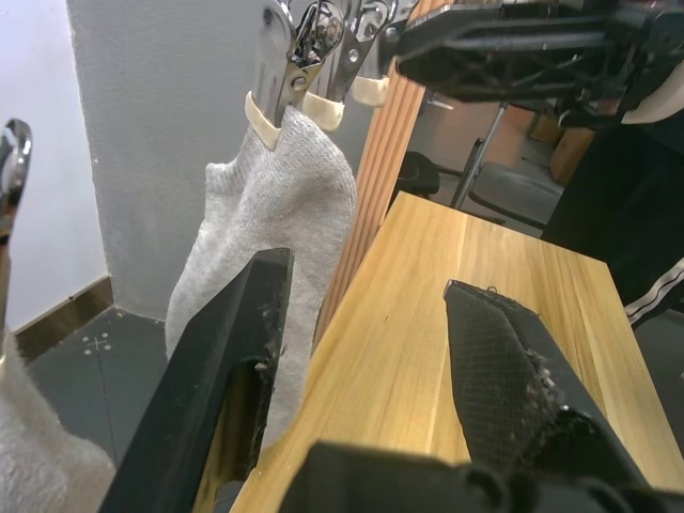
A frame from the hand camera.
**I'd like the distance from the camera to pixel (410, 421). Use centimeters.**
28.9 centimeters

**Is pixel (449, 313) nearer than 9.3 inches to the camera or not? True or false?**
true

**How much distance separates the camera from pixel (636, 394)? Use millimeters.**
317 millimeters

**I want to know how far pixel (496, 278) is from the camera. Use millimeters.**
420 millimeters

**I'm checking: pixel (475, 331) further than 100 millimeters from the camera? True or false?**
false

